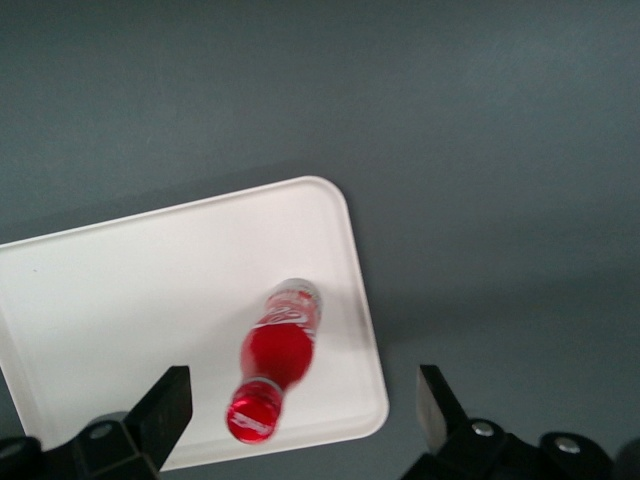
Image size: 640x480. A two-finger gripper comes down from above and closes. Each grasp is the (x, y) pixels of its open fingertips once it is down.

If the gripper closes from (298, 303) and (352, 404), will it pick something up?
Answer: No

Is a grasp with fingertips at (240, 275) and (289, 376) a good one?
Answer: No

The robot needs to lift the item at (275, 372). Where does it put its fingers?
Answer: [[225, 362], [307, 387]]

